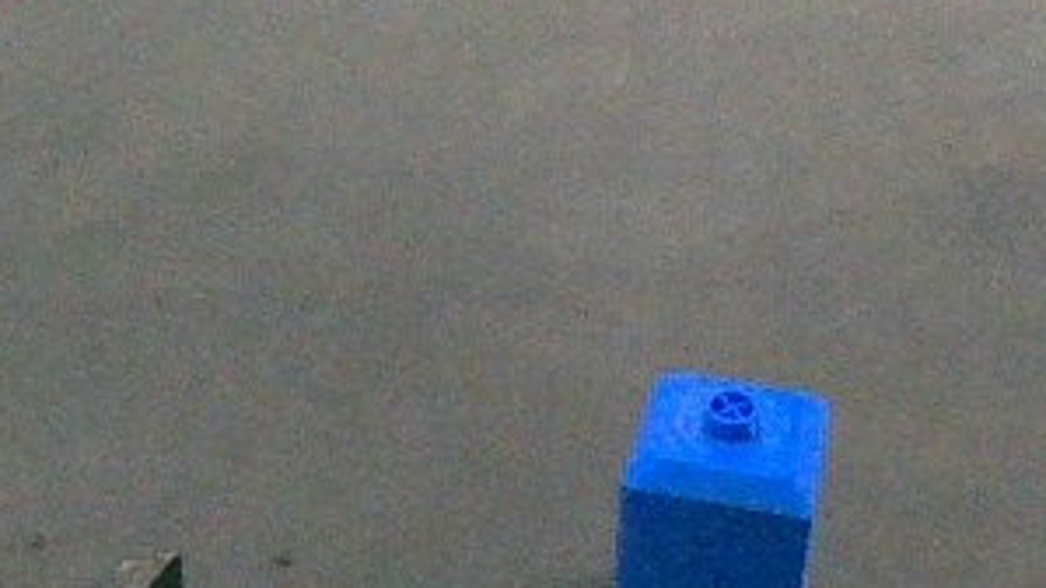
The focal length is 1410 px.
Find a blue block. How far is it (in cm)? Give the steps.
Pixel: (722, 470)
Edge pixels: (619, 528), (806, 555)
Span in the image = sqrt((806 - 619)^2 + (555 - 528)^2) = 189 px
True span: about 4.4 cm
Distance = focal length * true span / span in the image = 1410 * 4.4 / 189 = 32.8 cm
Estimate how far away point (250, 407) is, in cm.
45.9
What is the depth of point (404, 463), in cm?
43.8
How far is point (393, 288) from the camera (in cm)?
52.5
